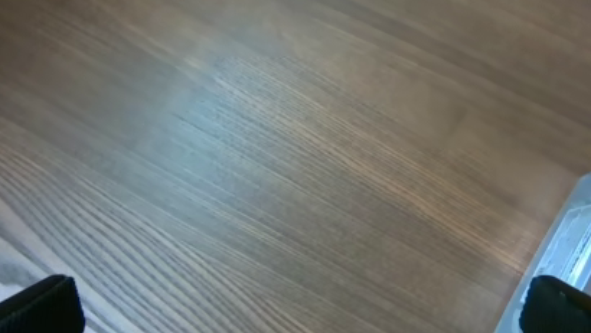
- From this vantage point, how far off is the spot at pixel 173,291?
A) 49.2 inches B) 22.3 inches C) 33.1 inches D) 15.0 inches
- D) 15.0 inches
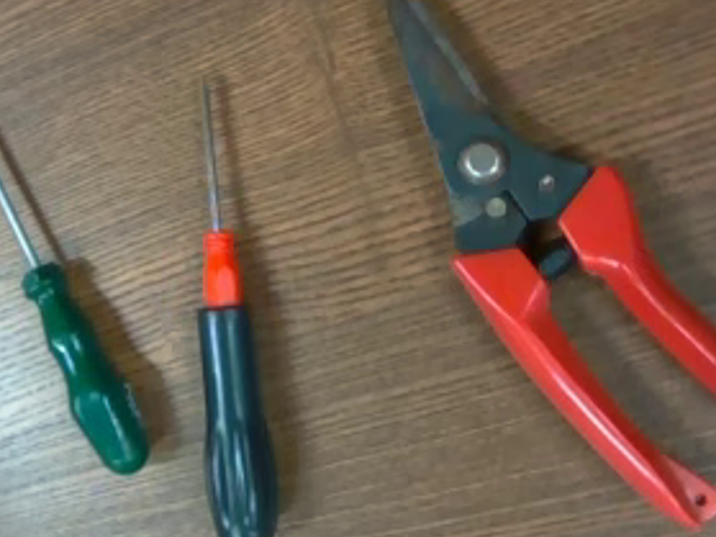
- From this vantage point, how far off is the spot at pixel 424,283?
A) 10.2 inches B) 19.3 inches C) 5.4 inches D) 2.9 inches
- A) 10.2 inches
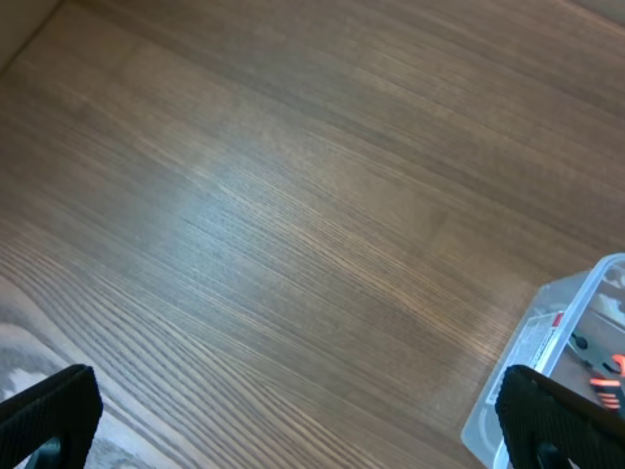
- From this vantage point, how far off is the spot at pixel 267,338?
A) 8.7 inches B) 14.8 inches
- B) 14.8 inches
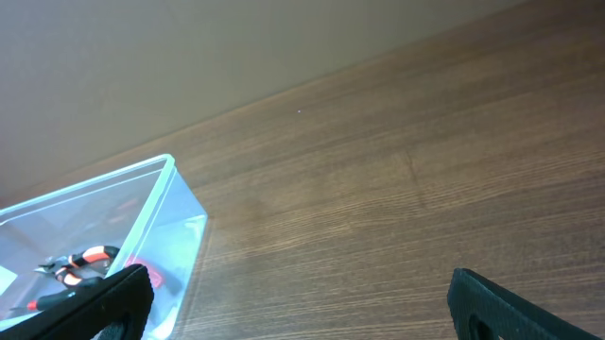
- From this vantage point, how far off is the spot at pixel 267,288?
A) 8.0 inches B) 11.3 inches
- B) 11.3 inches
